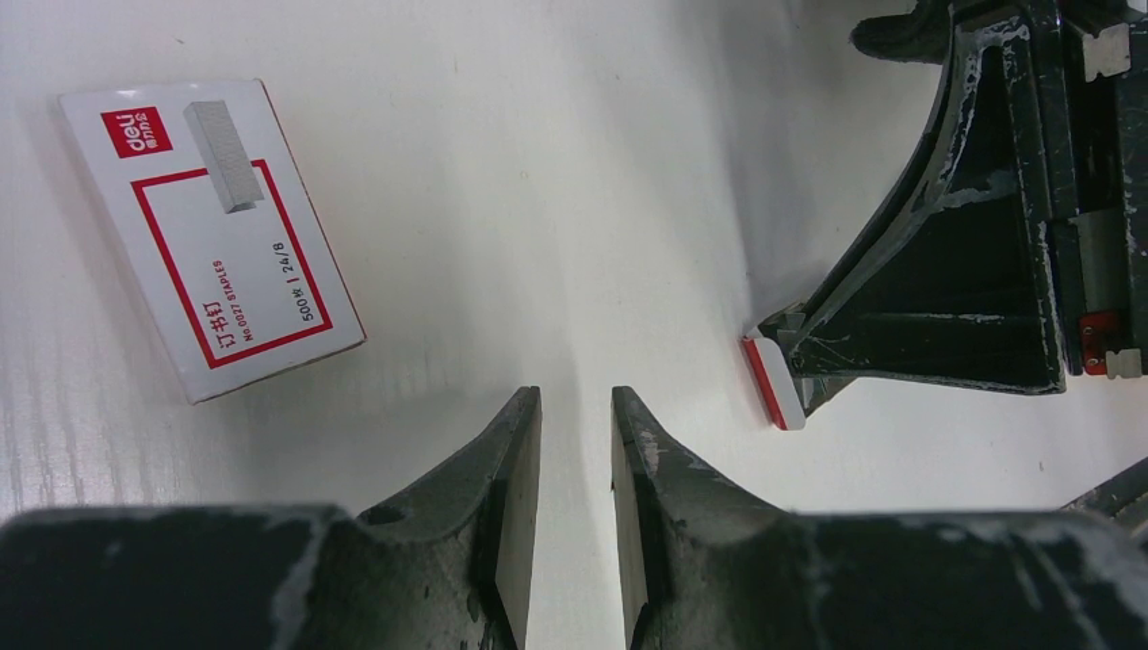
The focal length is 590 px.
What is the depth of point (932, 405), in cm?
29.6
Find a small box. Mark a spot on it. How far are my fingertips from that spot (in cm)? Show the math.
Where the fingertips would meet: at (575, 400), depth ≈ 14.9 cm
Small box: at (180, 142), depth ≈ 12.8 cm
Ahead = object depth - fingertip depth = 12.8 - 14.9 = -2.1 cm
Right of the fingertips ≈ -8.7 cm
Down from the fingertips ≈ -5.9 cm
Total distance = √(ahead² + right² + down²) = √((-2.1)² + (-8.7)² + (-5.9)²) = 10.7 cm
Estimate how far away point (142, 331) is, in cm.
12.8
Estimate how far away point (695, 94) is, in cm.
23.5
